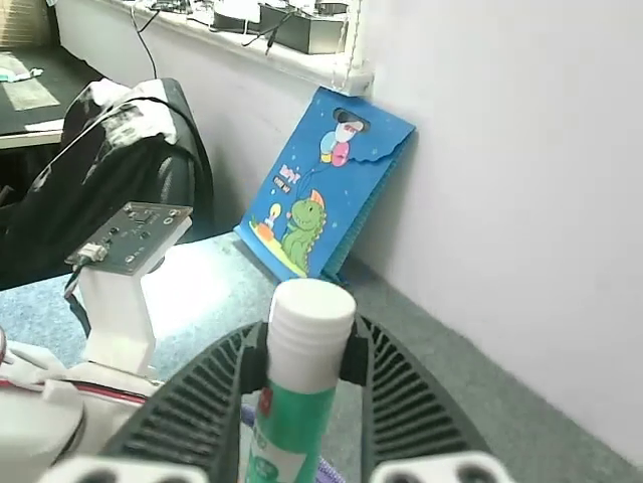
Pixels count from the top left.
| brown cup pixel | can't see any brown cup |
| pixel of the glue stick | (310,312) |
